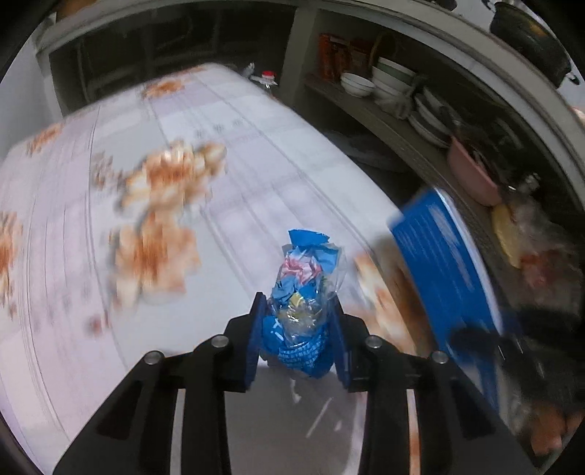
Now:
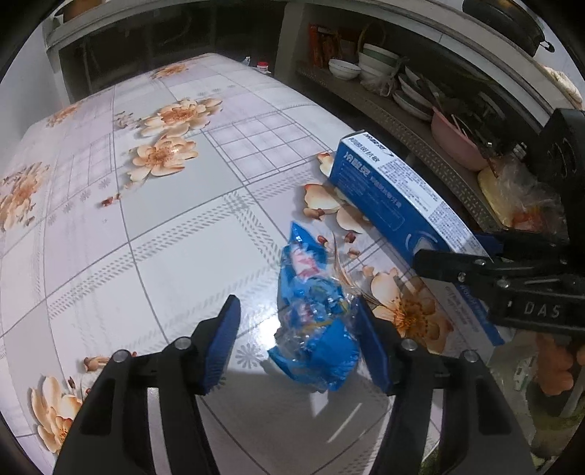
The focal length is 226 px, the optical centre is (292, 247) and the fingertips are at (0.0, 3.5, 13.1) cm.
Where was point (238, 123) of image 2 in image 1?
[252, 199]
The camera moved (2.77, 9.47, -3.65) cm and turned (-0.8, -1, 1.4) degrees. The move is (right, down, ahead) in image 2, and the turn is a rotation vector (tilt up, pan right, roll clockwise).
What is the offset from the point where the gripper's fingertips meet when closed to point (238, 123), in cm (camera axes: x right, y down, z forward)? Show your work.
In image 1: (252, 199)
Lens distortion: too large to triangulate
Depth by eye ≈ 21.6 cm
Right of the camera ≈ -5.9 cm
Down from the camera ≈ -13.6 cm
Offset = (right, down, depth) - fingertips = (-5.9, -13.6, 21.6) - (0.0, 3.5, 13.1) = (-5.9, -17.1, 8.5) cm
Would closing now pinch that exact spot? no
